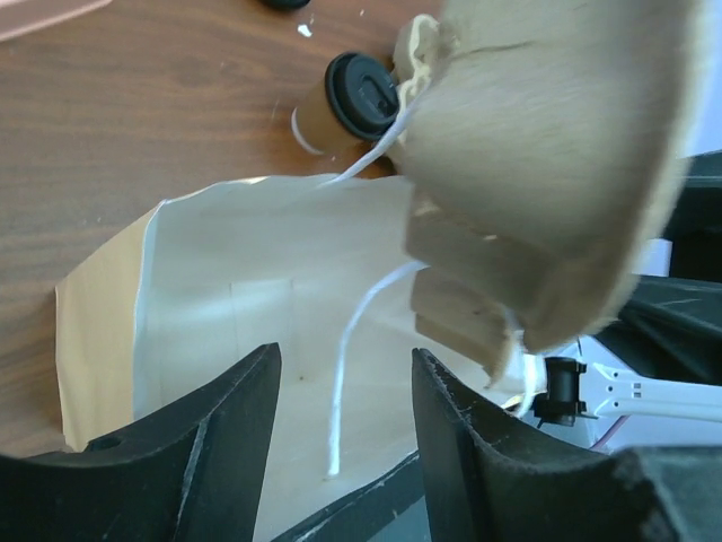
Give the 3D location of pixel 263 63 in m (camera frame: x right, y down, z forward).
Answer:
(-0.114, -0.230, 0.476)

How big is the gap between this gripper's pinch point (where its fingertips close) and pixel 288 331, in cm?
32.2

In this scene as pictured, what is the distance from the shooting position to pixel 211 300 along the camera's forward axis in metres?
0.41

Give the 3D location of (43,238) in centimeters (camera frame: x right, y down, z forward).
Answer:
(-24.7, -2.7, 33.0)

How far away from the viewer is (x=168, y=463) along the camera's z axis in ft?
0.20

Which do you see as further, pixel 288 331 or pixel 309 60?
pixel 309 60

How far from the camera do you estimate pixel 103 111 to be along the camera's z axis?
0.37m

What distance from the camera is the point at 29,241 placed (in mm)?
325

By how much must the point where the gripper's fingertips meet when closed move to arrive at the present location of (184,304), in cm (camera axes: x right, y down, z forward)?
(-15.7, 0.2, 24.5)

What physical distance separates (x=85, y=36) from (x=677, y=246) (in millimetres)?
451

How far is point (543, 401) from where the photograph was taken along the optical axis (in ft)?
1.91

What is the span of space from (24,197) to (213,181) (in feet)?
0.49

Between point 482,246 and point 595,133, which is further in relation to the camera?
point 482,246

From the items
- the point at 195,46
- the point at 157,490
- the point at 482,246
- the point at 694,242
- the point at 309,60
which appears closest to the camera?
the point at 157,490

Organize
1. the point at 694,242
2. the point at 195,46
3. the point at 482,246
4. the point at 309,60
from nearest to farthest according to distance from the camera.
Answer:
1. the point at 482,246
2. the point at 694,242
3. the point at 195,46
4. the point at 309,60

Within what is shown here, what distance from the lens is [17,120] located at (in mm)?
328

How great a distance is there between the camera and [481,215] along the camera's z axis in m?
0.09

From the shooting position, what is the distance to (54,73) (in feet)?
1.14

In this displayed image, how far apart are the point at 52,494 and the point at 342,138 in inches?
17.21

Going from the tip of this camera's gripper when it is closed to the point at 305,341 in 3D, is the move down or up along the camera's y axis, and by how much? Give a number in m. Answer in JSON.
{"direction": "down", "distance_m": 0.047}

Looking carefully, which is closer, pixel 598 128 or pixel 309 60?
pixel 598 128

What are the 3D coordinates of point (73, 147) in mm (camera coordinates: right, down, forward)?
(-237, -102, 350)

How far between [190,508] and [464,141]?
0.08 metres

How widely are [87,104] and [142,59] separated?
0.07 meters

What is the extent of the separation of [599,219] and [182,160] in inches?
15.98

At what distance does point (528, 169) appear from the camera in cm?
8.0

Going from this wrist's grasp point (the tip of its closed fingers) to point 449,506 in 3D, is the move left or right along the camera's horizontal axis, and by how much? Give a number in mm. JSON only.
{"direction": "right", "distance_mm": 23}
